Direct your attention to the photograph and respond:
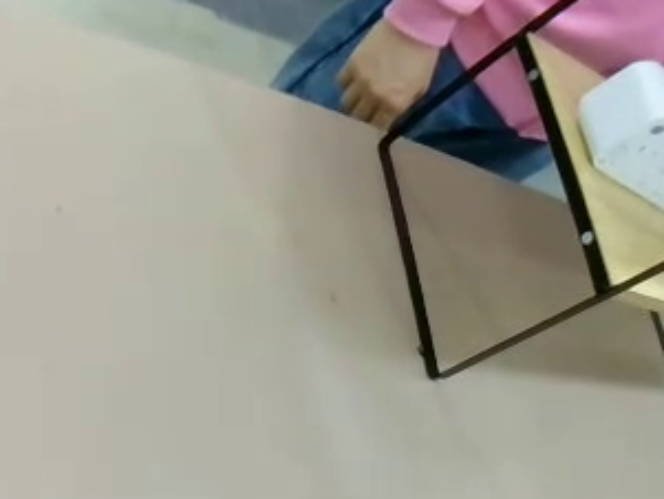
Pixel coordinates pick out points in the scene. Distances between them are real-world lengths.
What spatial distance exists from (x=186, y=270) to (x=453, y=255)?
0.273 m

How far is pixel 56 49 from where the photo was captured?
1.878 feet

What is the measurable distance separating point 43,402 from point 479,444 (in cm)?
36.0

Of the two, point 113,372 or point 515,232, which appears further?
point 515,232

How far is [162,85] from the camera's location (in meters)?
0.624

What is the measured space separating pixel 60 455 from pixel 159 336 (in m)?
0.115

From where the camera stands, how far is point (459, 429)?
0.631m

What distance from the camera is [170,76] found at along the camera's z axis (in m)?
0.635

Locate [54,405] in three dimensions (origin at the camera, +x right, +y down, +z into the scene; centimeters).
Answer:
(-16.4, 8.7, 44.3)

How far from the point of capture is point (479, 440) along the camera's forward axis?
25.09 inches

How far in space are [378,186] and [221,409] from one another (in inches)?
11.23

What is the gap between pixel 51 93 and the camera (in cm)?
55.0

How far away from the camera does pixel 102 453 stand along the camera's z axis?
45.2 cm

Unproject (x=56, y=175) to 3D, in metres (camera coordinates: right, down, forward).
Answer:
(-0.186, -0.055, 0.521)

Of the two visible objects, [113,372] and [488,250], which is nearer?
[113,372]

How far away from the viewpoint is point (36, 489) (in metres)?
0.405

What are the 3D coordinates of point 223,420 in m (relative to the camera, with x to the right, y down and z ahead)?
(-0.072, 0.112, 0.517)

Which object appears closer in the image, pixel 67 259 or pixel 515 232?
pixel 67 259

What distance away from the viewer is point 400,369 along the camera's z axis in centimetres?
62.8

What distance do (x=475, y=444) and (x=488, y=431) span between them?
2.3cm

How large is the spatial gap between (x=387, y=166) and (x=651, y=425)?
40.8 cm
